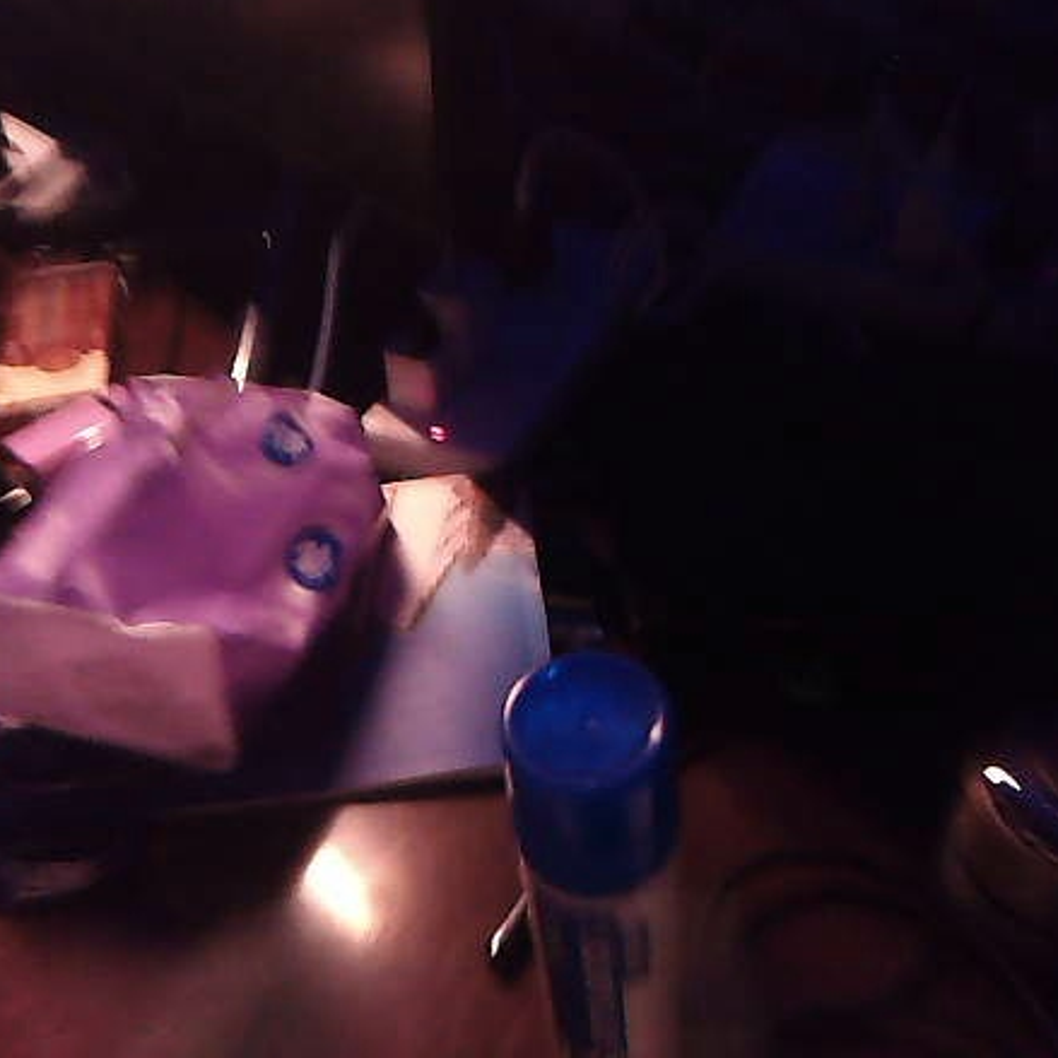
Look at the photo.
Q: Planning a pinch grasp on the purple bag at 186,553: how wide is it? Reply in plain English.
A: The width across the purple bag at 186,553 works out to 105 millimetres.
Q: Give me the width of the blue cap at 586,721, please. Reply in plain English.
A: Side to side, the width of the blue cap at 586,721 is about 34 millimetres.
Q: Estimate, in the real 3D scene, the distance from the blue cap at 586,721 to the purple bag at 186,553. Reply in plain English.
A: distance from the blue cap at 586,721 to the purple bag at 186,553 is roughly 198 millimetres
